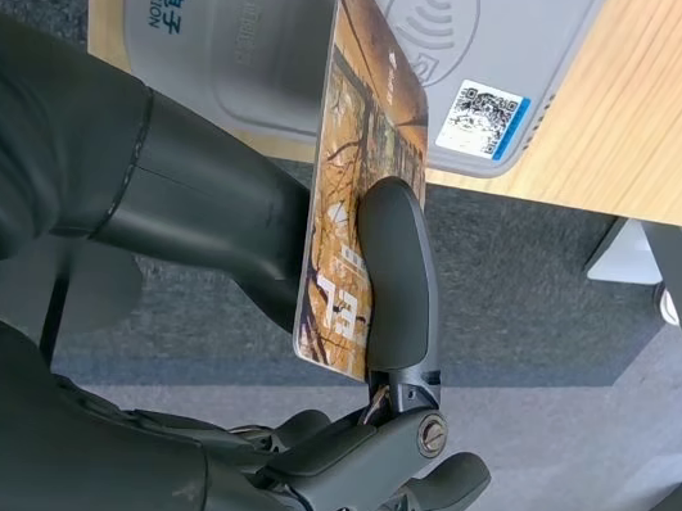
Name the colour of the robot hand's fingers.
The fingers are dark grey.
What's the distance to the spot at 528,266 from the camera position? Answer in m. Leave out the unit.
1.37
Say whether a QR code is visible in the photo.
Yes, it is.
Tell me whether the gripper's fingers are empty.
No, they aren't.
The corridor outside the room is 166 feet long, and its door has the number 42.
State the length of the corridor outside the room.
166 feet
